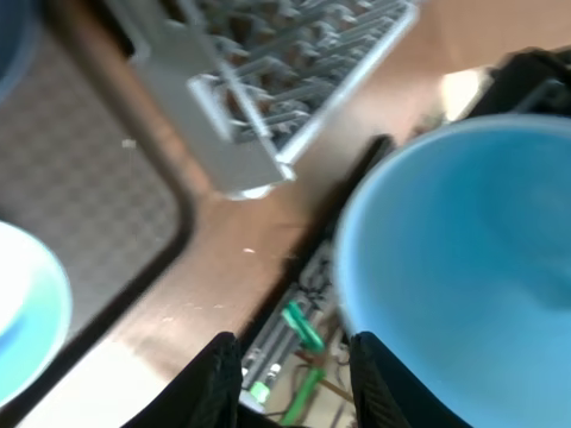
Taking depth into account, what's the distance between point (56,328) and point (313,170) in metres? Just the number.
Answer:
0.343
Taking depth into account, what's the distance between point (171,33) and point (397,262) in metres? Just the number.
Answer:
0.252
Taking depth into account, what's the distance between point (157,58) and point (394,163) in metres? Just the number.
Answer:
0.274
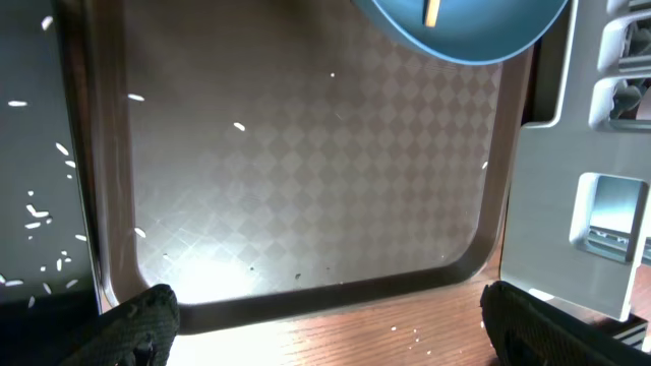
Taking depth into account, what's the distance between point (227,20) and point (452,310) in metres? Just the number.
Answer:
0.305
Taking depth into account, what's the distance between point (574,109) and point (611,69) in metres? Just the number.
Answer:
0.035
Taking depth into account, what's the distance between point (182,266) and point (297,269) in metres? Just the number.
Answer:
0.076
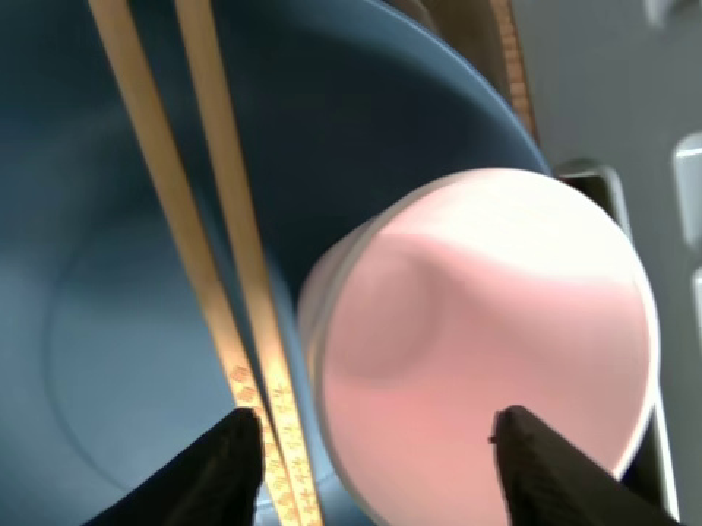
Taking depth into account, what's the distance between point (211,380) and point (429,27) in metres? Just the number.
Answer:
0.149
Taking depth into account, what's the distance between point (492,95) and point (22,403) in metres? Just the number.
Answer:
0.162
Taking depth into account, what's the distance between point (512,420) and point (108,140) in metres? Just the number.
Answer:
0.134
